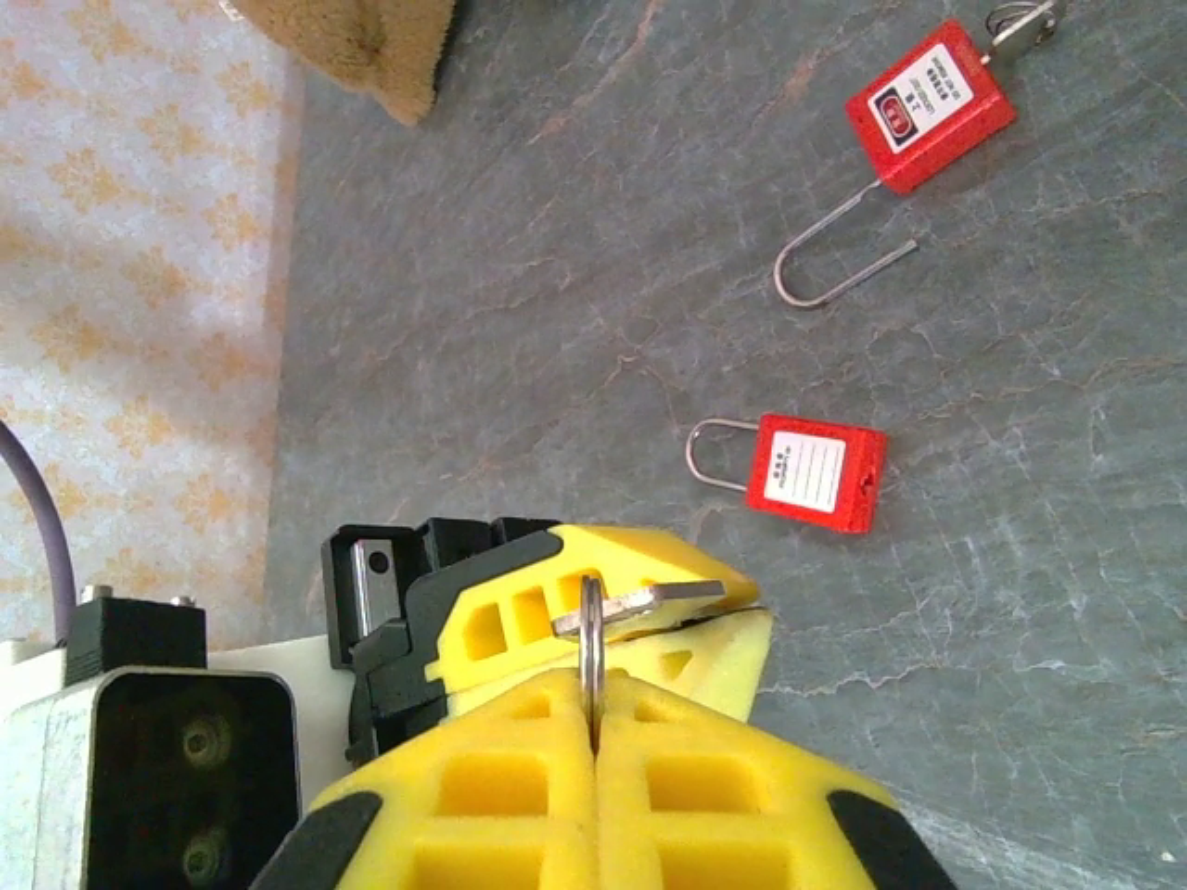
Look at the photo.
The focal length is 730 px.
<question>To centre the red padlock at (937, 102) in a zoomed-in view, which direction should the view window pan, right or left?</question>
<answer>right</answer>
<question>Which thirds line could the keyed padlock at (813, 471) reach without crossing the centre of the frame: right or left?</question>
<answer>right</answer>
